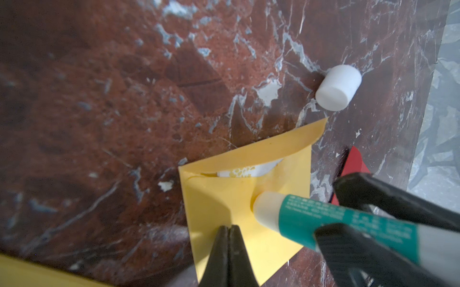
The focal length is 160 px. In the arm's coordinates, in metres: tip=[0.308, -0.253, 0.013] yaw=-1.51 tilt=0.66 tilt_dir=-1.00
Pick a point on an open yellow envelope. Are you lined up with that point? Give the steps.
Open yellow envelope: pixel (216, 196)
Spot straight below the gripper: (224, 229)
Error right in the picture ≈ -0.007 m
Error up in the picture ≈ 0.022 m
Picture right, in the arm's axes = (cos(yaw), sin(yaw)) = (cos(-1.51), sin(-1.51)) = (0.061, -0.998)
Picture up, in the arm's axes = (-sin(yaw), cos(yaw)) = (0.998, 0.061)
Move = error right × picture right + error up × picture up = -0.007 × (0.061, -0.998) + 0.022 × (0.998, 0.061) = (0.022, 0.008) m
Target = tip + move = (0.308, -0.253) + (0.022, 0.008) = (0.330, -0.245) m
Distance to move = √(0.022² + 0.008²) = 0.023 m
Lined up (within 0.02 m)? 0.023 ≥ 0.02, so no
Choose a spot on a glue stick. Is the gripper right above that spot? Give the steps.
Glue stick: pixel (323, 218)
Spot straight below the gripper: (224, 229)
Error right in the picture ≈ 0.027 m
Error up in the picture ≈ 0.020 m
Picture right, in the arm's axes = (cos(yaw), sin(yaw)) = (cos(-1.51), sin(-1.51)) = (0.061, -0.998)
Picture up, in the arm's axes = (-sin(yaw), cos(yaw)) = (0.998, 0.061)
Move = error right × picture right + error up × picture up = 0.027 × (0.061, -0.998) + 0.020 × (0.998, 0.061) = (0.022, -0.026) m
Target = tip + move = (0.308, -0.253) + (0.022, -0.026) = (0.330, -0.279) m
Distance to move = √(0.022² + (-0.026)²) = 0.034 m
Lined up (within 0.02 m)? 0.034 ≥ 0.02, so no
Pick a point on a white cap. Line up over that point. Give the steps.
White cap: pixel (338, 88)
Spot straight below the gripper: (224, 229)
Error right in the picture ≈ 0.081 m
Error up in the picture ≈ 0.082 m
Picture right, in the arm's axes = (cos(yaw), sin(yaw)) = (cos(-1.51), sin(-1.51)) = (0.061, -0.998)
Picture up, in the arm's axes = (-sin(yaw), cos(yaw)) = (0.998, 0.061)
Move = error right × picture right + error up × picture up = 0.081 × (0.061, -0.998) + 0.082 × (0.998, 0.061) = (0.087, -0.076) m
Target = tip + move = (0.308, -0.253) + (0.087, -0.076) = (0.395, -0.329) m
Distance to move = √(0.087² + (-0.076)²) = 0.116 m
Lined up before the move (within 0.02 m)? 0.116 ≥ 0.02, so no
